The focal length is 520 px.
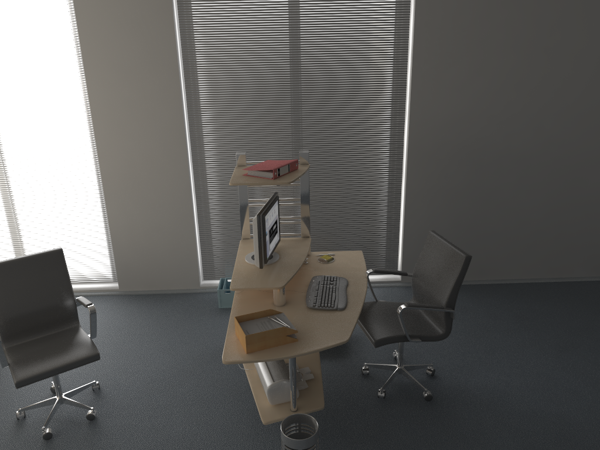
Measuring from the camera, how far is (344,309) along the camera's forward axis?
10.9 ft

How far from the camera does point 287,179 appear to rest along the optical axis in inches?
137

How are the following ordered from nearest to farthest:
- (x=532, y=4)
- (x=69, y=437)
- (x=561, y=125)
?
(x=69, y=437)
(x=532, y=4)
(x=561, y=125)

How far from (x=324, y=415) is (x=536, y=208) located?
9.63ft

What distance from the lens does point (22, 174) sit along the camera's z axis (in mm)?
4776

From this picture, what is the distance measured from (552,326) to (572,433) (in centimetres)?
134

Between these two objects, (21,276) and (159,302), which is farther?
(159,302)

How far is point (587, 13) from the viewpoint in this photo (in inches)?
171

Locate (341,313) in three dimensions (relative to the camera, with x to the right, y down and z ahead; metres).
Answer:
(0.26, 0.56, 3.27)

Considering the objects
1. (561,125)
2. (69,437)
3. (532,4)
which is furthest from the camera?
(561,125)

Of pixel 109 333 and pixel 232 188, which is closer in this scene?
pixel 109 333

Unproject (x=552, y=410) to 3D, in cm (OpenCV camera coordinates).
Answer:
(168, 123, 346)

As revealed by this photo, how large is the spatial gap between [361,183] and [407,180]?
0.42 metres

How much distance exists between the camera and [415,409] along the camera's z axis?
138 inches

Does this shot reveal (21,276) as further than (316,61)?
No

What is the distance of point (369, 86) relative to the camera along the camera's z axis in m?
4.59

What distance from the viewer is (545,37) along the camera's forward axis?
4417 millimetres

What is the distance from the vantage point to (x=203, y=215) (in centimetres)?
496

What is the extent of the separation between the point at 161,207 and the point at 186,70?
1267 millimetres

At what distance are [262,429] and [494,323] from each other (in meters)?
2.28

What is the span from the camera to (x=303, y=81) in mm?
4556

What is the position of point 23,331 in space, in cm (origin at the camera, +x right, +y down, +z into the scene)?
(-184, 71, 345)

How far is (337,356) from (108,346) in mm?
1886
